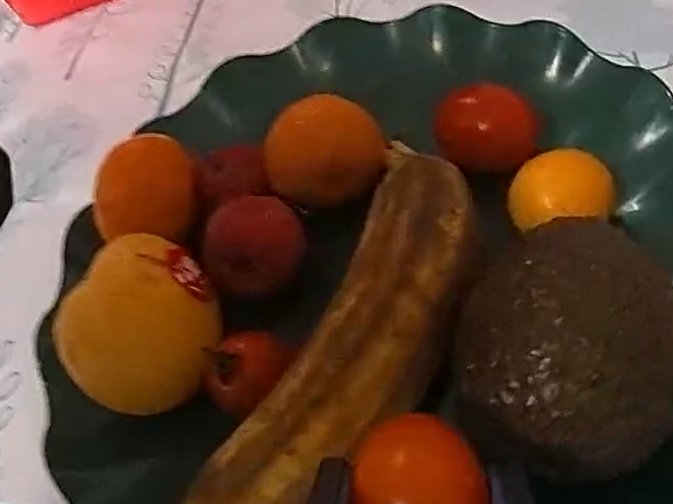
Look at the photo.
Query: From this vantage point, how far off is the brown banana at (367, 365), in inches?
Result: Roughly 6.0 inches from the viewpoint.
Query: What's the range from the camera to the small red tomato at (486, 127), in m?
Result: 0.199 meters, roughly.
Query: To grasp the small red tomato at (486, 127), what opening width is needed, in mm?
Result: The small red tomato at (486, 127): about 36 millimeters.
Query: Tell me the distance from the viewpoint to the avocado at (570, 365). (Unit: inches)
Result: I'd say 5.2 inches.
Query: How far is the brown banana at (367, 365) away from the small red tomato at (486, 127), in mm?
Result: 95 millimeters or so.
